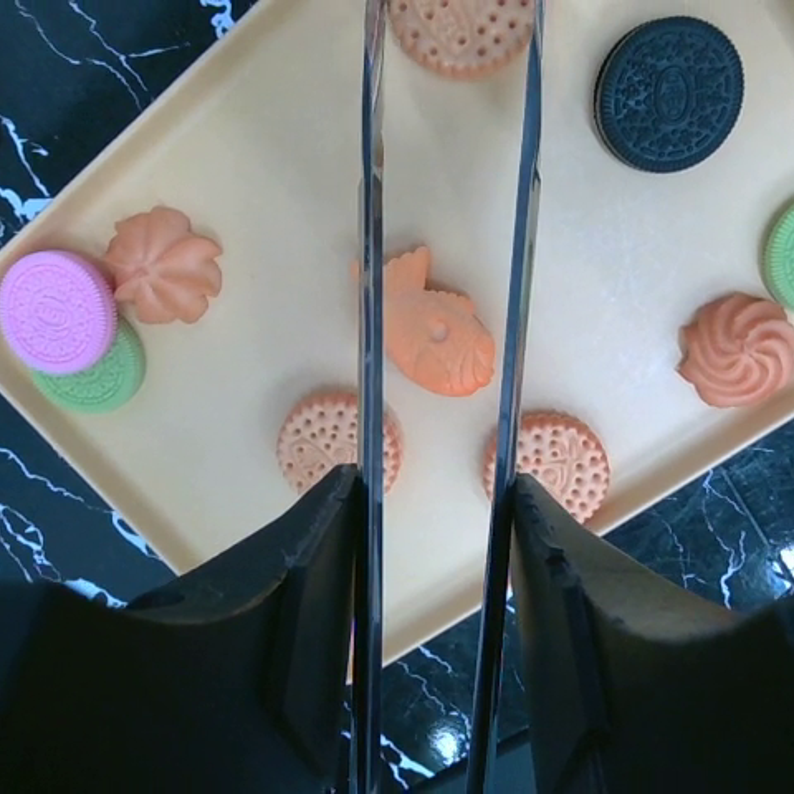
Q1. How far ahead, along the approach direction, is the black cookie at (669, 91) from the gripper fingers? A rough figure will do.
A1. 13cm

Q2. How far ahead, along the approach direction, is the yellow tray at (247, 144) from the gripper fingers? A rough figure will do.
A2. 13cm

Q3. How far ahead, along the approach direction, is the pink disc at (55, 298) from the gripper fingers? A rough figure will do.
A3. 10cm

Q4. How far ahead, along the approach direction, is the orange fish-shaped cookie at (437, 343) from the gripper fingers? A rough figure will do.
A4. 8cm

Q5. Align with the pink disc at (55, 298): left or right?
A5. left

Q6. how much left or right till im lined up with the black cookie at (669, 91)
A rough figure will do.
A6. 7cm to the right

Q7. Can you confirm the jaws are lined up with the orange fish-shaped cookie at (437, 343) to within 2cm? Reply YES or NO.
A7. NO

